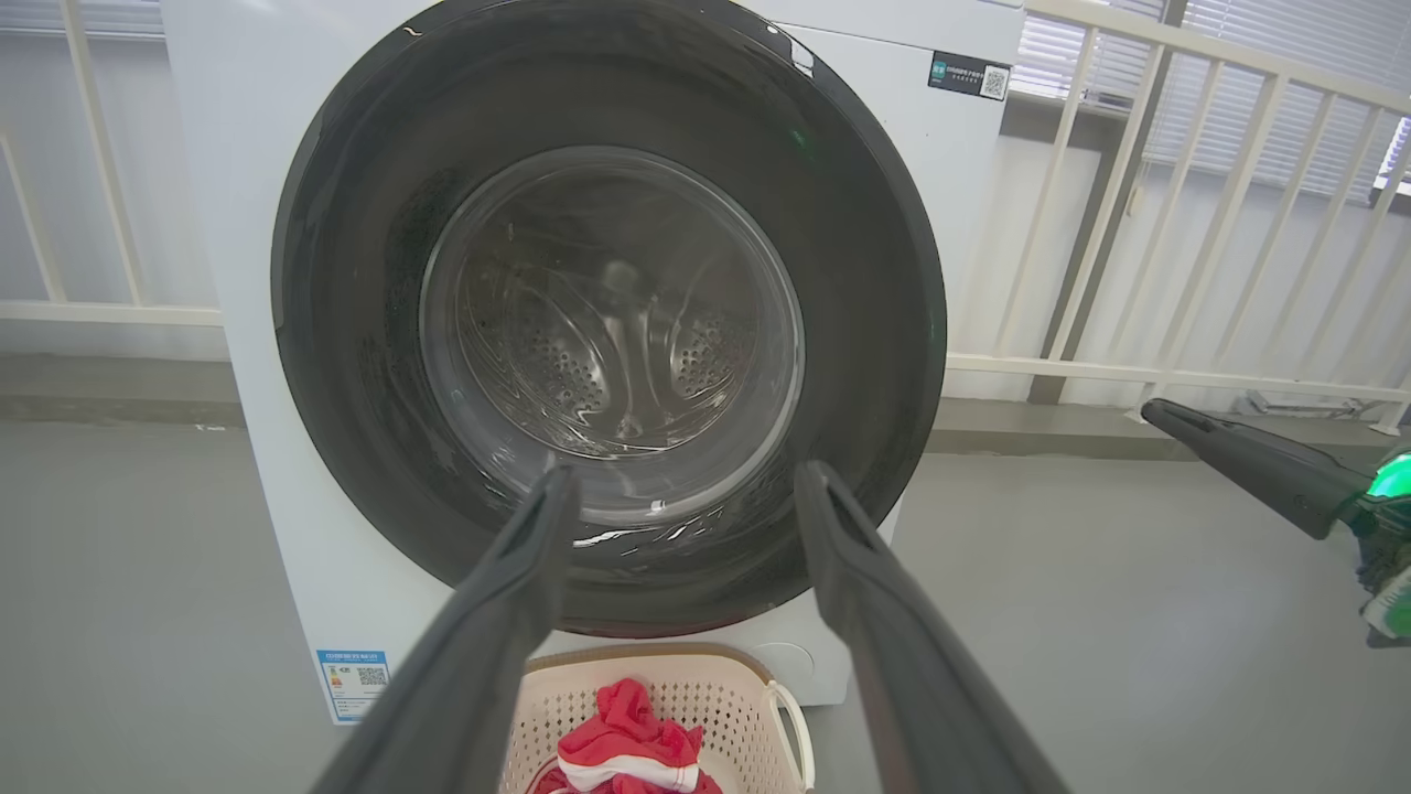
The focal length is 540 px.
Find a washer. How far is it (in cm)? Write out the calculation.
Location: (585, 233)
Opposite edges: (230, 351), (944, 351)
Span in the image = 944 - 230 = 714 px
Real span: about 54.4 cm
Depth = focal length * real span / span in the image = 540 * 54.4 / 714 = 41.1 cm
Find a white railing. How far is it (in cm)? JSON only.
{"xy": [1266, 67], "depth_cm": 127.8}
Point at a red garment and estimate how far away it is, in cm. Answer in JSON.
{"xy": [629, 753], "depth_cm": 47.7}
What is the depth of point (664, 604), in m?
0.50
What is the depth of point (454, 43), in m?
0.31
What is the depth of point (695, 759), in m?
0.48
